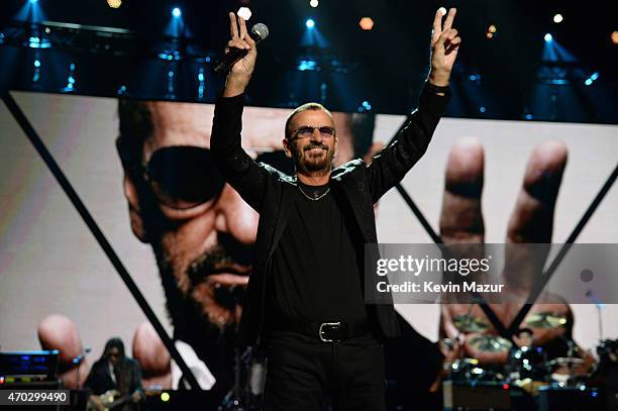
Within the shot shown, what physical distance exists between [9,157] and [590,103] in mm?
7058

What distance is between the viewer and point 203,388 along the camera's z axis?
29.1 ft

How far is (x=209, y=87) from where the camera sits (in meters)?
9.27

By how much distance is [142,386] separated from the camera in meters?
8.51

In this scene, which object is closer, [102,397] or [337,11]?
[102,397]

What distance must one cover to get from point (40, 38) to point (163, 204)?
232 centimetres

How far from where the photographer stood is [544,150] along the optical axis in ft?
31.3

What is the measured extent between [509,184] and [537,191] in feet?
1.26

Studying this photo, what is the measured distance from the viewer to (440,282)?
28.7 ft

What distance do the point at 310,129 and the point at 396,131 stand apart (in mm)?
6913

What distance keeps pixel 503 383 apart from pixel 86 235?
493 cm

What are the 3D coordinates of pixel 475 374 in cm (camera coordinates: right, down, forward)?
(183, 186, 852)

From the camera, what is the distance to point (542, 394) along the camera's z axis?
8305 mm

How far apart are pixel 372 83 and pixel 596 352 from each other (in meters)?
4.22

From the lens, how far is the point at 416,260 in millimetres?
9039

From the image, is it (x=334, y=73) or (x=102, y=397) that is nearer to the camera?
(x=102, y=397)

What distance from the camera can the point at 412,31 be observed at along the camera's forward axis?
9258 millimetres

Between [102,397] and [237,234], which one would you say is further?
[237,234]

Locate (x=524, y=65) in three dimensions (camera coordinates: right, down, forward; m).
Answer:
(2.65, -1.73, 9.52)

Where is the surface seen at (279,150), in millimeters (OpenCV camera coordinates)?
(-354, -647, 9180)

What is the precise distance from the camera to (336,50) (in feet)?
30.6
